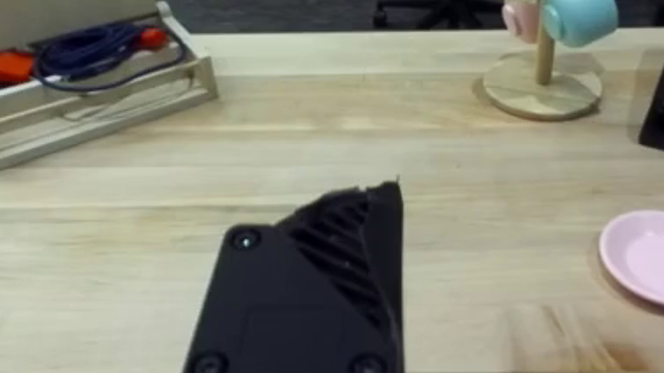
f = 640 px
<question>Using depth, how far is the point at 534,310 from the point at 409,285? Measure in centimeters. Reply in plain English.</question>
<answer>7.5 centimeters</answer>
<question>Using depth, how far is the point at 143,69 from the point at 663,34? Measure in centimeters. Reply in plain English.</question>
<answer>49.4 centimeters</answer>
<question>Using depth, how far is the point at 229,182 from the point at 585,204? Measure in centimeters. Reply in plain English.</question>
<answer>25.4 centimeters</answer>
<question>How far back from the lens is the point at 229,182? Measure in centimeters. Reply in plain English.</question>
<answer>Depth: 48.0 centimeters.</answer>
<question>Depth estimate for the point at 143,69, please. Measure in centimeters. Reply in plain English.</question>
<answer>I'd say 55.4 centimeters.</answer>
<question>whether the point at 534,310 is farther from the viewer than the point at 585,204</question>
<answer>No</answer>
